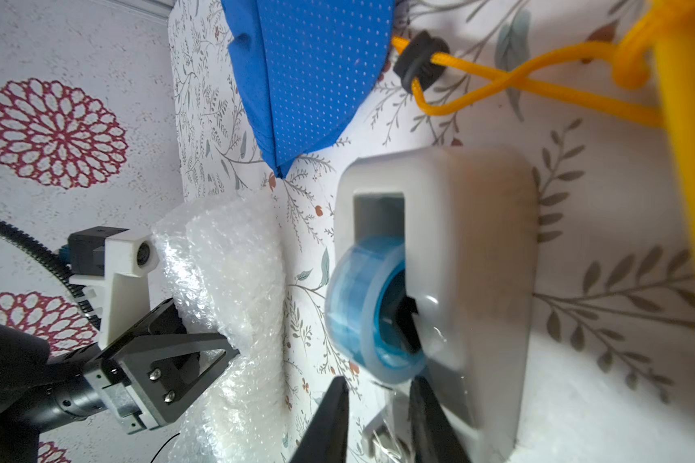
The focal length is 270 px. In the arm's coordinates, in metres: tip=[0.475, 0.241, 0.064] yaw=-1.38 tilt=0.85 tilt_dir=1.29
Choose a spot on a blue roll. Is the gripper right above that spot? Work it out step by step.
Blue roll: pixel (367, 276)
Spot straight below the gripper: (453, 346)
Error right in the picture ~ 0.005 m (measured parallel to the ground, though from here the point appears left of the landing spot)
Error up in the picture ~ 0.042 m
Picture right, in the arm's axes = (cos(yaw), sin(yaw)) = (cos(-1.38), sin(-1.38)) = (0.190, -0.982)
Picture up, in the arm's axes = (-sin(yaw), cos(yaw)) = (0.982, 0.190)
Move = error right * picture right + error up * picture up = 0.005 * (0.190, -0.982) + 0.042 * (0.982, 0.190) = (0.042, 0.003) m
New position = tip + move = (0.475, 0.241) + (0.042, 0.003) = (0.517, 0.244) m
Length of the move = sqrt(0.042**2 + 0.003**2) = 0.042 m
Lined up (within 0.02 m)? 0.042 >= 0.02, so no
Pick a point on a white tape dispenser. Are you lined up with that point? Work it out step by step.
White tape dispenser: pixel (429, 297)
Spot straight below the gripper: (453, 346)
Error right in the picture ~ 0.022 m (measured parallel to the ground, though from here the point appears left of the landing spot)
Error up in the picture ~ 0.039 m
Picture right, in the arm's axes = (cos(yaw), sin(yaw)) = (cos(-1.38), sin(-1.38)) = (0.190, -0.982)
Picture up, in the arm's axes = (-sin(yaw), cos(yaw)) = (0.982, 0.190)
Move = error right * picture right + error up * picture up = 0.022 * (0.190, -0.982) + 0.039 * (0.982, 0.190) = (0.042, -0.014) m
New position = tip + move = (0.475, 0.241) + (0.042, -0.014) = (0.517, 0.227) m
Length of the move = sqrt(0.042**2 + (-0.014)**2) = 0.044 m
Lined up (within 0.02 m)? 0.044 >= 0.02, so no
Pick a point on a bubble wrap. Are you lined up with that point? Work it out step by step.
Bubble wrap: pixel (218, 242)
Spot straight below the gripper: (453, 346)
Error right in the picture ~ -0.137 m
Error up in the picture ~ 0.038 m
Picture right, in the arm's axes = (cos(yaw), sin(yaw)) = (cos(-1.38), sin(-1.38)) = (0.190, -0.982)
Picture up, in the arm's axes = (-sin(yaw), cos(yaw)) = (0.982, 0.190)
Move = error right * picture right + error up * picture up = -0.137 * (0.190, -0.982) + 0.038 * (0.982, 0.190) = (0.011, 0.142) m
New position = tip + move = (0.475, 0.241) + (0.011, 0.142) = (0.486, 0.383) m
Length of the move = sqrt(0.011**2 + 0.142**2) = 0.142 m
Lined up (within 0.02 m)? 0.142 >= 0.02, so no
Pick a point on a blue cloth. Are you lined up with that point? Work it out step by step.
Blue cloth: pixel (307, 49)
Spot straight below the gripper: (453, 346)
Error right in the picture ~ -0.072 m
Error up in the picture ~ 0.136 m
Picture right, in the arm's axes = (cos(yaw), sin(yaw)) = (cos(-1.38), sin(-1.38)) = (0.190, -0.982)
Picture up, in the arm's axes = (-sin(yaw), cos(yaw)) = (0.982, 0.190)
Move = error right * picture right + error up * picture up = -0.072 * (0.190, -0.982) + 0.136 * (0.982, 0.190) = (0.120, 0.097) m
New position = tip + move = (0.475, 0.241) + (0.120, 0.097) = (0.595, 0.338) m
Length of the move = sqrt(0.120**2 + 0.097**2) = 0.154 m
Lined up (within 0.02 m)? 0.154 >= 0.02, so no
